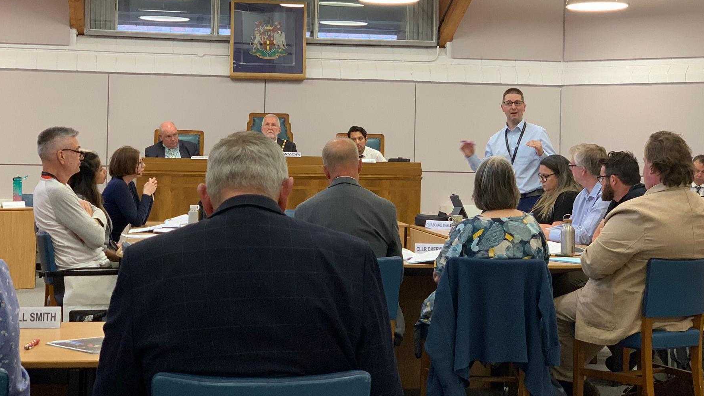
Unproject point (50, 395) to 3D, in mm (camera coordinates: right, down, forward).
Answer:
(-976, 639, 2350)

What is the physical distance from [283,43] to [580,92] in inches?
154

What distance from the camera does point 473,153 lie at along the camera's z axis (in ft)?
19.6

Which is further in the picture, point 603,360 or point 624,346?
point 603,360

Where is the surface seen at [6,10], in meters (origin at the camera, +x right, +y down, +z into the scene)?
(-4.32, -2.35, 9.04)

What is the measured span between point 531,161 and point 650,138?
307 centimetres

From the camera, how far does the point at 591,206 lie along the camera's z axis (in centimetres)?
439

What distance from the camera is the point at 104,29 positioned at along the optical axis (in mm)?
9052

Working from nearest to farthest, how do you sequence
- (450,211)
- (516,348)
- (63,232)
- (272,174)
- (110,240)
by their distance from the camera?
(272,174), (516,348), (63,232), (110,240), (450,211)

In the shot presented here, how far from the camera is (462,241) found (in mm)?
3041

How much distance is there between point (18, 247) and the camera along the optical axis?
7.03 meters

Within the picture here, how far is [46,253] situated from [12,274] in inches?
149

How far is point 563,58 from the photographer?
375 inches

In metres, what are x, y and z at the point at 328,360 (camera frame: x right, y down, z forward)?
(-0.05, 0.32, 1.44)

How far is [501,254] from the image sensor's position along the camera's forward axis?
2.99 meters

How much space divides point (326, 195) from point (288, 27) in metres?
6.14

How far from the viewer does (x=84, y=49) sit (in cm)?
910

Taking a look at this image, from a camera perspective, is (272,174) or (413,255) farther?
(413,255)

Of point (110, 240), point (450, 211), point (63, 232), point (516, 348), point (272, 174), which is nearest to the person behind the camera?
point (272, 174)

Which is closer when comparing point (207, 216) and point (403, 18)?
point (207, 216)

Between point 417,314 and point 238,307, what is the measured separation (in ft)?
9.46

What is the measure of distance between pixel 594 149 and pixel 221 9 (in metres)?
6.16

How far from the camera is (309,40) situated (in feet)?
30.5
